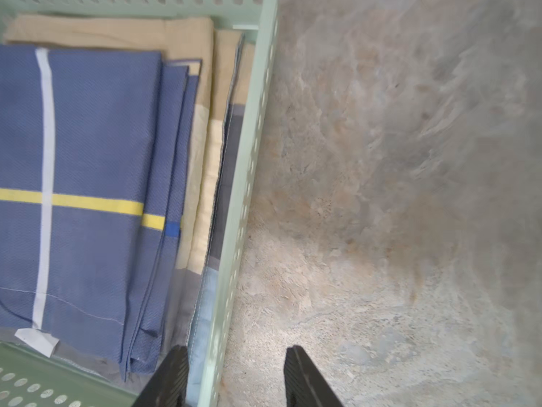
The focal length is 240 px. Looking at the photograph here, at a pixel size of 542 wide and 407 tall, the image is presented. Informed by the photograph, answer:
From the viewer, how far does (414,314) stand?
7.39 inches

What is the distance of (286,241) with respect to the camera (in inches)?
7.64

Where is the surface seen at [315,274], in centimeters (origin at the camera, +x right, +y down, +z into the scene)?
(3.3, 5.2, 19.3)

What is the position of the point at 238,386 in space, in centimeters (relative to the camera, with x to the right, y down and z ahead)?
(-2.8, 14.1, 19.4)

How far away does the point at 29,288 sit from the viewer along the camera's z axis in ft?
0.526

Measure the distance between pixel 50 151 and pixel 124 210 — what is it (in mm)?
71

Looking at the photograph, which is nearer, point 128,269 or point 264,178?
point 128,269

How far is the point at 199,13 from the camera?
0.164m

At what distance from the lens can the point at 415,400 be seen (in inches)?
7.33

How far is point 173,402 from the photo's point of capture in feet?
0.212

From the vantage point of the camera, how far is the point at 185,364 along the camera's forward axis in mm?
79

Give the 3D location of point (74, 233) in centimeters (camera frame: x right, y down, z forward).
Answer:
(-14.2, 2.0, 15.7)

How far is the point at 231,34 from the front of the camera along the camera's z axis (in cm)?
17.5

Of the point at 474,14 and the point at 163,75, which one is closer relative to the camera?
the point at 163,75

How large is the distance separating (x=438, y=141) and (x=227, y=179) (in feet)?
0.496

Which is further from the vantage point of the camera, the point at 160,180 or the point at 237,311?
the point at 237,311

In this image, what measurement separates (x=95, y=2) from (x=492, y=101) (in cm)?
27.7

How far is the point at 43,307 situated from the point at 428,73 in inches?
12.82

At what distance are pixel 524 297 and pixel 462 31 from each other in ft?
0.562

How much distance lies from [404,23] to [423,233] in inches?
5.54

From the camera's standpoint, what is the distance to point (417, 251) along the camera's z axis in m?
0.189
